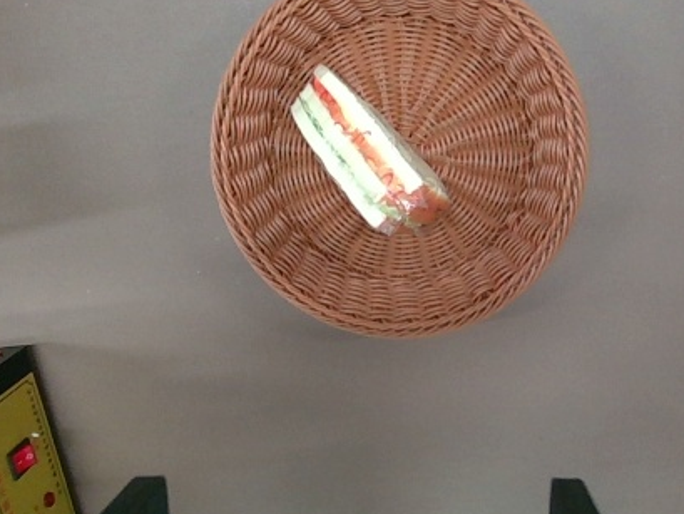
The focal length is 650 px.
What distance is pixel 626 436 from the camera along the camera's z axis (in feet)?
1.98

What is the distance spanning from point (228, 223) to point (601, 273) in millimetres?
329

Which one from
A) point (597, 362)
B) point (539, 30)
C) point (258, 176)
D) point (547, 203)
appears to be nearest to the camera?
point (539, 30)

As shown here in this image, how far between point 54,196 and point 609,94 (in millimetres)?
488

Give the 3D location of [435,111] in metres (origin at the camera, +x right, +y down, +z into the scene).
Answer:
(0.077, -0.119, 0.528)

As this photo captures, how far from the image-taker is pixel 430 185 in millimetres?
459

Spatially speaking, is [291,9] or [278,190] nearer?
[291,9]

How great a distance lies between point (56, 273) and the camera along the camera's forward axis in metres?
0.62

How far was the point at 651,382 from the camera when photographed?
23.15 inches

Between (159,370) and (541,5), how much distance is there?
471 mm

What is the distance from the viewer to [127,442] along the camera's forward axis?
656mm

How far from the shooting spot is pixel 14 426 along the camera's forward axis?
1.965 feet

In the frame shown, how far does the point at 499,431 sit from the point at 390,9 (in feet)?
1.29

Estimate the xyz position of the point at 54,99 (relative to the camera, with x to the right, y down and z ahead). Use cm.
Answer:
(-24.0, -13.2, 57.8)

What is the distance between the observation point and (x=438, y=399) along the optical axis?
0.61 meters

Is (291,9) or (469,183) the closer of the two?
(291,9)

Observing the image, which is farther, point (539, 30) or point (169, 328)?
point (169, 328)

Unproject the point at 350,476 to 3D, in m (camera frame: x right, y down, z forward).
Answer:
(0.009, 0.219, 0.643)

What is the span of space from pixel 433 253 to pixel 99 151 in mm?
301

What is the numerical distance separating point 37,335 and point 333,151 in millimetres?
352

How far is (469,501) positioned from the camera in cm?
63.8

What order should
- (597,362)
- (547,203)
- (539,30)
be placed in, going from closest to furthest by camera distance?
(539,30), (547,203), (597,362)

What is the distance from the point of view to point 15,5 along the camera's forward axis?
0.56 meters
